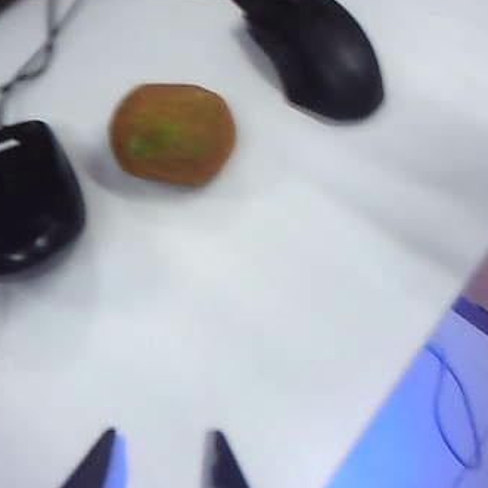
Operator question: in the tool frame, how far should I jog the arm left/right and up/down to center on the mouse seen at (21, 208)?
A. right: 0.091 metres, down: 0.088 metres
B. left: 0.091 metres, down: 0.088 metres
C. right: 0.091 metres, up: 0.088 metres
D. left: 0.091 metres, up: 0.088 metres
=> B. left: 0.091 metres, down: 0.088 metres
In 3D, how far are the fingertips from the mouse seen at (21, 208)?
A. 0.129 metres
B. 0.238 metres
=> B. 0.238 metres
